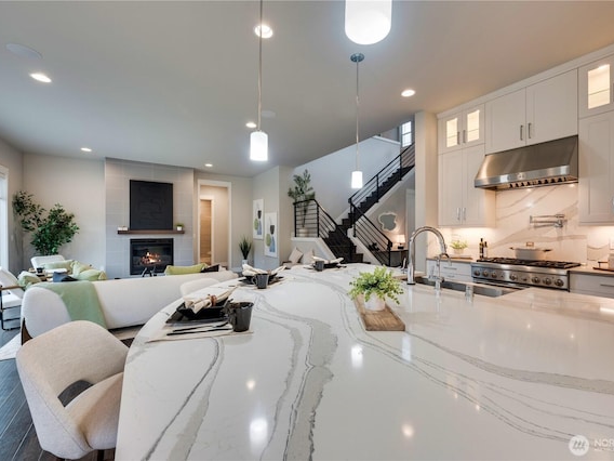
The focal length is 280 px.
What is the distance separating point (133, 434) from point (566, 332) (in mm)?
1359

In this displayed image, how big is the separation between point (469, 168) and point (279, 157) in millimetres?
3952

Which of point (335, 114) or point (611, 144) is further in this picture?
point (335, 114)

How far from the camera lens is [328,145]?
541 cm

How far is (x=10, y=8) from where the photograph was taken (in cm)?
225

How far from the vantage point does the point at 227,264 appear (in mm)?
9165

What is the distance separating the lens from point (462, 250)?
12.4 ft

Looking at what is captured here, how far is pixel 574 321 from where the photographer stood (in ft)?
3.56

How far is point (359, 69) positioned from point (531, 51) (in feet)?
5.21

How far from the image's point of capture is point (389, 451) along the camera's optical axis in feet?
1.59

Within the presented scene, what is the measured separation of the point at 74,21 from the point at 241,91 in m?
1.49

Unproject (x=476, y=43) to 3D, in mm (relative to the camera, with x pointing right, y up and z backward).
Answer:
(1506, 1656, -2414)

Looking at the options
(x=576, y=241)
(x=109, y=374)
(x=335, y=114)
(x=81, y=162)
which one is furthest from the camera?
(x=81, y=162)

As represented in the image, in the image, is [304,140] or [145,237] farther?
[145,237]

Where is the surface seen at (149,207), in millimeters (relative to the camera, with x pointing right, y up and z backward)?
(-3850, 575, -7159)

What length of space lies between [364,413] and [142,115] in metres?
4.81

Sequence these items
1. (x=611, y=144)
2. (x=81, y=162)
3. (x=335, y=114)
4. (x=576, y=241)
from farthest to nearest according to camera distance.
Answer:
(x=81, y=162) → (x=335, y=114) → (x=576, y=241) → (x=611, y=144)

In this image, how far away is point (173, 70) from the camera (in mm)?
3012

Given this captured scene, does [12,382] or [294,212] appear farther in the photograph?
[294,212]

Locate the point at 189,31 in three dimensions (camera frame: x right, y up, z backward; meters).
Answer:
(-0.98, 1.67, -2.42)

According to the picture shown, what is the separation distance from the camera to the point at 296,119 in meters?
4.17

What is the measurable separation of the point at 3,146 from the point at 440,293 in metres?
7.55

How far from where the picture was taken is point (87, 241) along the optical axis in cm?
682
